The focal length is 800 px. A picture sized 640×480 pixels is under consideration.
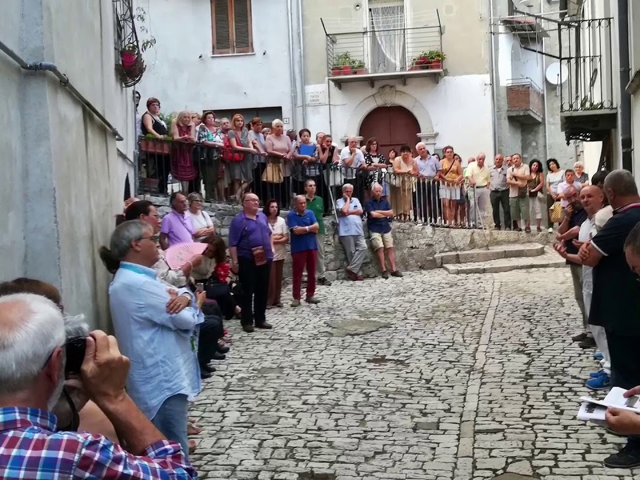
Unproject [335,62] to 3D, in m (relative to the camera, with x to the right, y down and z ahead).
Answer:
(0.50, -5.67, 25.39)

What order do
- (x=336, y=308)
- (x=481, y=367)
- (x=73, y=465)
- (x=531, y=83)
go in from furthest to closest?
(x=531, y=83), (x=336, y=308), (x=481, y=367), (x=73, y=465)

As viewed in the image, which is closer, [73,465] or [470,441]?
[73,465]

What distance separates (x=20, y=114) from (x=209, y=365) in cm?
414

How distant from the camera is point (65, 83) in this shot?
6139mm

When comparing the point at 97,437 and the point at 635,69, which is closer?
the point at 97,437

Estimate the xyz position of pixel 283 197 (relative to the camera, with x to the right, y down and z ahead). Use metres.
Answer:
(-0.75, -0.89, 16.52)

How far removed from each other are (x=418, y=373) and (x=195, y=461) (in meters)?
3.08

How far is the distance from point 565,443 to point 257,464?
7.67 ft

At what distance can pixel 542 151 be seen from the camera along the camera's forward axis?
87.4 feet

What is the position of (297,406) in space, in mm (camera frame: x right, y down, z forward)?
(-210, 1524, 7307)

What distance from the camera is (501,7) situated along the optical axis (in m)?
24.4

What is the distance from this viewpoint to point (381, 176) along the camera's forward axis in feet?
59.5

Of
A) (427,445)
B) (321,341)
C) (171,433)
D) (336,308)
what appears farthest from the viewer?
(336,308)

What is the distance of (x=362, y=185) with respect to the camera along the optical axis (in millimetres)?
17713

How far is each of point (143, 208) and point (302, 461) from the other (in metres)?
2.73

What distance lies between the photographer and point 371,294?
46.0 ft

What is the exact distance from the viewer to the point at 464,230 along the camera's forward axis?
1878 cm

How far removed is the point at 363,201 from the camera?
675 inches

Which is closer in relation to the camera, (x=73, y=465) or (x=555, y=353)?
(x=73, y=465)

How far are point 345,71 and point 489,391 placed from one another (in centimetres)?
1877

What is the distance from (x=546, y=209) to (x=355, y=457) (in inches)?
637

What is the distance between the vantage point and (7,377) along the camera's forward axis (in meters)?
2.19
